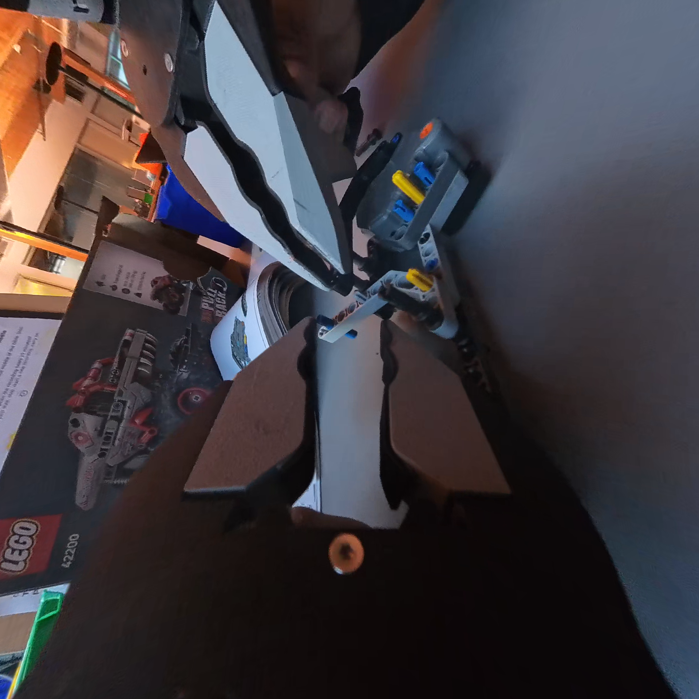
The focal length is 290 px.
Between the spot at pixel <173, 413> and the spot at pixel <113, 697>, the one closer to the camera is the spot at pixel <113, 697>.
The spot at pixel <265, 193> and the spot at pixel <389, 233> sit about 60 mm from each other.
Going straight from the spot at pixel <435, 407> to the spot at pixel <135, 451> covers 238 mm.
